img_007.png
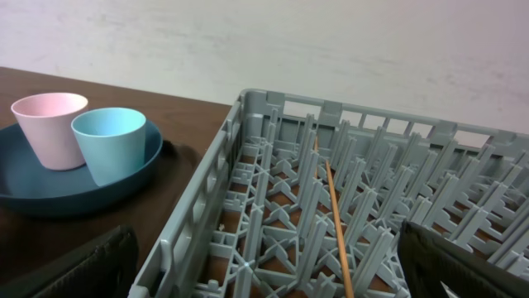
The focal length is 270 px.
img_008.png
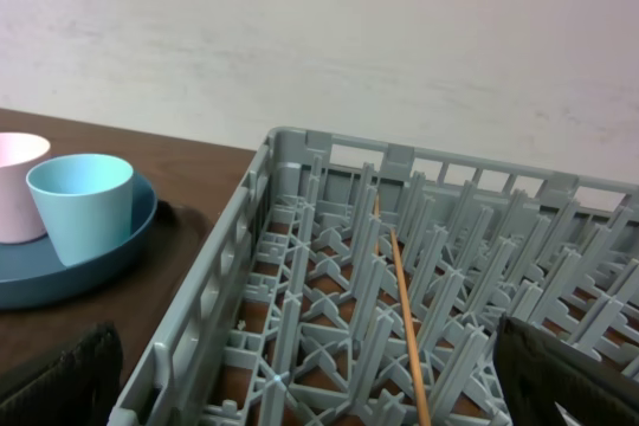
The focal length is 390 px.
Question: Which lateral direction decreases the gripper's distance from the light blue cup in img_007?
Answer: Left

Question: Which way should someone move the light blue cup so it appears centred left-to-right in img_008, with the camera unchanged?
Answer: Right

